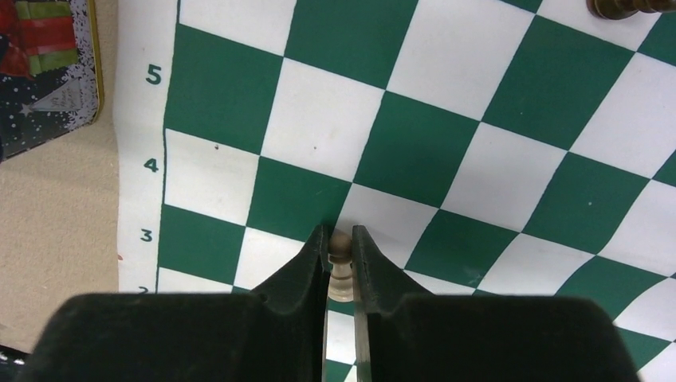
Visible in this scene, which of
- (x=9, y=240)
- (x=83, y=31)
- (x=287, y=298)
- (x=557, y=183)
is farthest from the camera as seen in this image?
(x=9, y=240)

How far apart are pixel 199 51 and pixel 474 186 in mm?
113

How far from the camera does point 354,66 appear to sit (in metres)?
0.118

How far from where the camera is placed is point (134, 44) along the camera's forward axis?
4.61 inches

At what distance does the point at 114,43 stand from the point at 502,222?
16.1 centimetres

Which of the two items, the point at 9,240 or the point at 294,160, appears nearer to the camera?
the point at 294,160

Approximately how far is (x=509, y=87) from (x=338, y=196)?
75 mm

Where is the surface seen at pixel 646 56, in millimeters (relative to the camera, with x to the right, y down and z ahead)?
(100, -47, 114)

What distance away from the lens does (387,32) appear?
113mm

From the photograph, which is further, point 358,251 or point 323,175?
point 323,175

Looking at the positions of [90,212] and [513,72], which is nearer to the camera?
[513,72]

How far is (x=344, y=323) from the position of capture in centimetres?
17.9

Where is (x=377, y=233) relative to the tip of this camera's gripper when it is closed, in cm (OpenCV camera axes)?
(1.6, 0.1, 0.1)

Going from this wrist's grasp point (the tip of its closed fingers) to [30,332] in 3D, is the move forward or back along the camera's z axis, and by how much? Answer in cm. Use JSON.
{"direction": "forward", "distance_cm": 4.4}

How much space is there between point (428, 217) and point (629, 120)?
8.0 cm

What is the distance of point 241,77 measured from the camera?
0.121 metres

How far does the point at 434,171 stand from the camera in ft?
0.445

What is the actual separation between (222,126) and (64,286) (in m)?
0.129

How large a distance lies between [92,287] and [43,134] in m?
0.103

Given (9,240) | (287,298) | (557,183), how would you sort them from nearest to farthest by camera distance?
(287,298) < (557,183) < (9,240)

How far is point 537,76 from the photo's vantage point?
4.63 inches

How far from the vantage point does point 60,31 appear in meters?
0.102

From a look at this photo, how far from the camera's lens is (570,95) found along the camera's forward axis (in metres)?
0.120

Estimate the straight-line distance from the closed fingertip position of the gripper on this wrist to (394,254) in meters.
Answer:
0.027

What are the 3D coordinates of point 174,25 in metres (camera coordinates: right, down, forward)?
(-0.056, -0.057, 0.114)

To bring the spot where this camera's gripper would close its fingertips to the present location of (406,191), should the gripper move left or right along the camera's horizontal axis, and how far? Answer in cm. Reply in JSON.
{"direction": "right", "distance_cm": 2.7}

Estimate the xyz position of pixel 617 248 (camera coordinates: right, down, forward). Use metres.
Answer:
(0.120, 0.023, 0.150)
